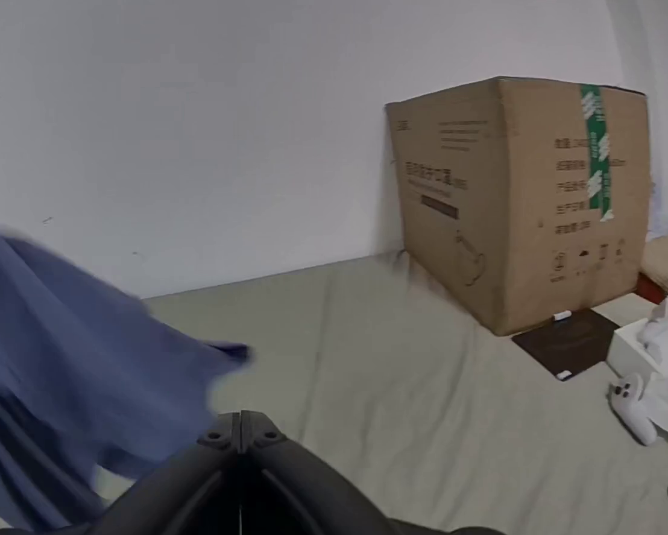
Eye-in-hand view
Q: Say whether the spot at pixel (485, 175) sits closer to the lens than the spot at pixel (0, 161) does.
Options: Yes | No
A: Yes
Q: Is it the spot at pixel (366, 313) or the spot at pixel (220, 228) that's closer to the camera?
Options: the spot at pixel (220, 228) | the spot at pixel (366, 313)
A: the spot at pixel (366, 313)
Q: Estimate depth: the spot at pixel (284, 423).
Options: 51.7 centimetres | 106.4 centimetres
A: 51.7 centimetres
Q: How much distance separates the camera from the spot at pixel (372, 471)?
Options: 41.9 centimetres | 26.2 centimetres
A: 41.9 centimetres
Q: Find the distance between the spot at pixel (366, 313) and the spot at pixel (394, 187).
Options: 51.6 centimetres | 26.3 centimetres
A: 51.6 centimetres
